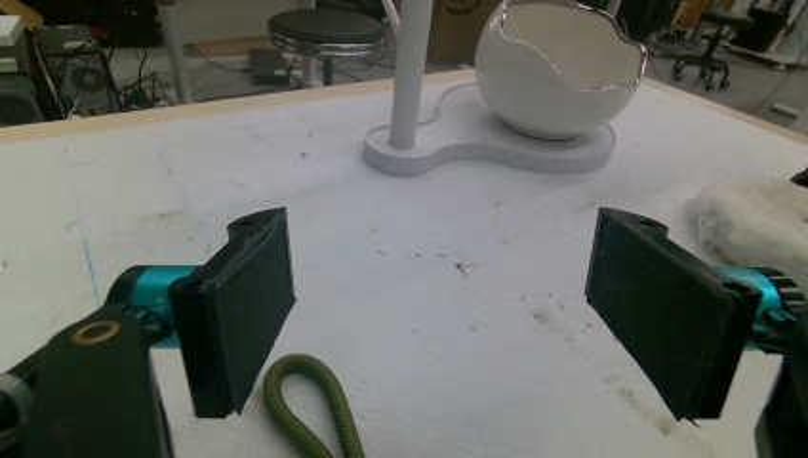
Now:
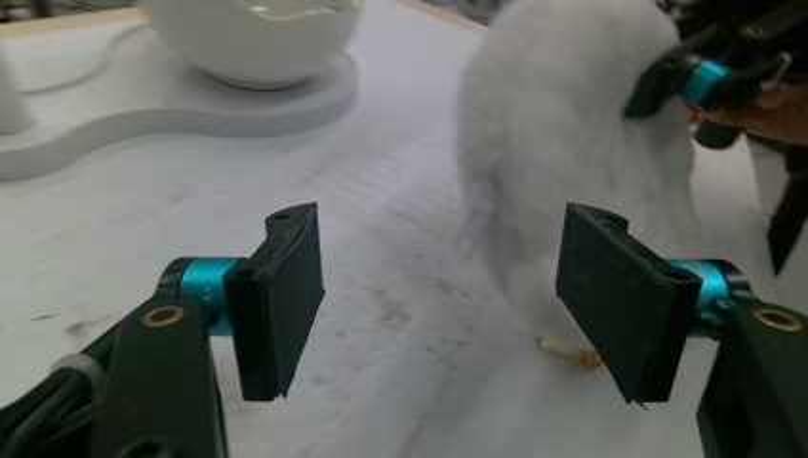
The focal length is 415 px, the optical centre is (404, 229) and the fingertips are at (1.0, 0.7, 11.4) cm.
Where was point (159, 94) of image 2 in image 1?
[477, 134]
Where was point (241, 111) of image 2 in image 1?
[532, 152]
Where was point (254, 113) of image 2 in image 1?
[542, 155]
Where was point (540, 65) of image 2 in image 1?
out of view
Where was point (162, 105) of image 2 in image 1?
[482, 142]
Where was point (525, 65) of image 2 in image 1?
out of view
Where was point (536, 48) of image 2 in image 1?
out of view
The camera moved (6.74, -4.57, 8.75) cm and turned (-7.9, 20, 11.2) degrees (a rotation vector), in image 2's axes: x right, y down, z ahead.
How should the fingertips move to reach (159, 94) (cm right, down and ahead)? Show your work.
In image 1: (477, 134)
Lens distortion: small
With the camera's turn undone = (477, 134) rotated by (7.9, -20, -11.2) degrees = (304, 72)
Shift in x = 304 - 159 = 145 px
Pixels from centre = 304 - 404 = -100 px
Depth = (focal length × move right - pixels from centre × move ahead) / shift = (415 × 6.74 - (-100) × 8.75) / 145 = (2797.1 - (-875)) / 145 = 3672.1 / 145 = 25.3 cm
Right of the camera ≈ -15.1 cm
Down from the camera ≈ -8.3 cm
From the fingertips = (right, down, depth) - fingertips = (-15.1, -8.3, 25.3) - (1.0, 0.7, 11.4) = (-16.1, -9.0, 13.9) cm
If I closed now, would that point be between the fingertips? no
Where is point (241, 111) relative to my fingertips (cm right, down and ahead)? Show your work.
In image 1: (532, 152)
Lens distortion: small
With the camera's turn undone = (532, 152) rotated by (7.9, -20, -11.2) degrees = (363, 85)
Shift in x = 363 - 241 = 122 px
Pixels from centre = 363 - 404 = -41 px
Depth = (focal length × move right - pixels from centre × move ahead) / shift = (415 × 6.74 - (-41) × 8.75) / 122 = (2797.1 - (-358.75)) / 122 = 3155.85 / 122 = 25.9 cm
Right of the camera = (x - centre x) × depth / focal length = (241 - 404) × 25.9 / 415 = -10.2 cm
Down from the camera = (y - centre y) × depth / focal length = (111 - 229) × 25.9 / 415 = -7.4 cm
From the fingertips = (right, down, depth) - fingertips = (-10.2, -7.4, 25.9) - (1.0, 0.7, 11.4) = (-11.2, -8.1, 14.5) cm
If I closed now, would that point be between the fingertips? no
